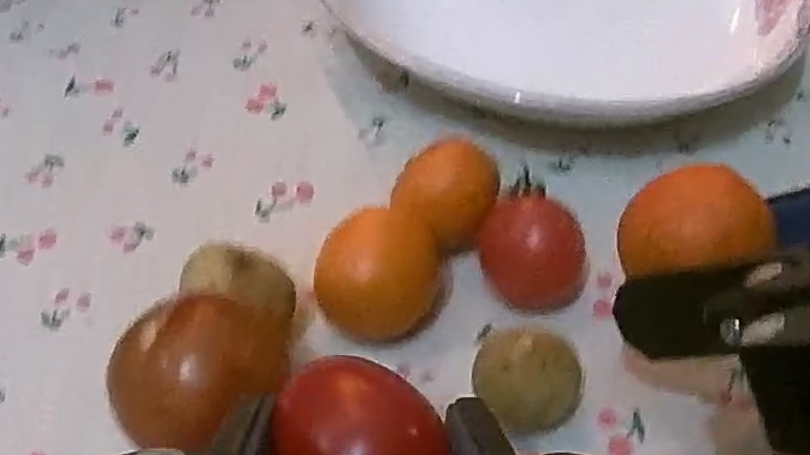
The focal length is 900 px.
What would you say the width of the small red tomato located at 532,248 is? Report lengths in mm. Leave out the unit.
28
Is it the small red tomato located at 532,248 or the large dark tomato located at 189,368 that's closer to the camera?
large dark tomato
